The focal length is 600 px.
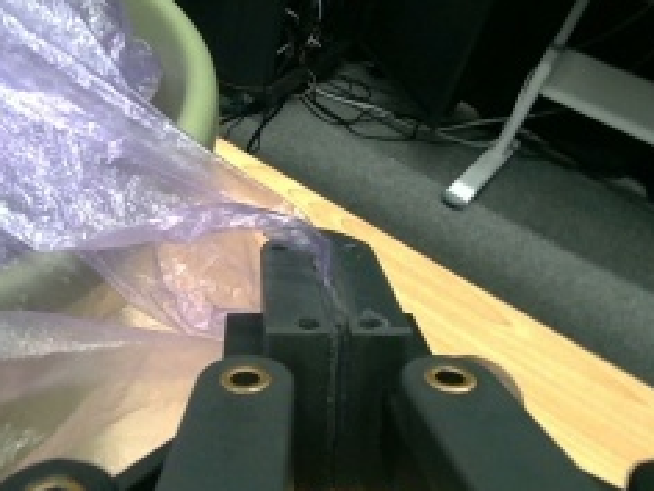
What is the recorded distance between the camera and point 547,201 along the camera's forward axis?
1.86 m

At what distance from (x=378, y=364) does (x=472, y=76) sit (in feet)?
5.85

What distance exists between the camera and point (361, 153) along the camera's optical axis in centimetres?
178.8

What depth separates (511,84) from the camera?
73.54 inches

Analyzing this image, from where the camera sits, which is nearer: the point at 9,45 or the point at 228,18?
the point at 9,45

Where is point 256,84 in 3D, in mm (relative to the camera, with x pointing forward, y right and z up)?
(1663, -201, 449)

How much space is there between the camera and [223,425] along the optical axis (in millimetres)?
61

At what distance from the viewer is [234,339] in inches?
3.44

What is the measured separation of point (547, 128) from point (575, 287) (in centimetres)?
64.5

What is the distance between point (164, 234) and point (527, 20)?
1829 millimetres

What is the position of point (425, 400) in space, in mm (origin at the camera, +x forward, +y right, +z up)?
(67, 10, -17)

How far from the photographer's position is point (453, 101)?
1.72 meters

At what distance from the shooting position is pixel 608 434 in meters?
0.38

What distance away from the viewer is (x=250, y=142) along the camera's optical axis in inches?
65.91

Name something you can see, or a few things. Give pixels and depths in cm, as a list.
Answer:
- bag (195, 223): 10.5 cm

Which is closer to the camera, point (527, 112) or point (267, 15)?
point (267, 15)

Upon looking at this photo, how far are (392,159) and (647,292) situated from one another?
75.0 centimetres

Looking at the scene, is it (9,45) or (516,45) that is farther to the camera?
(516,45)
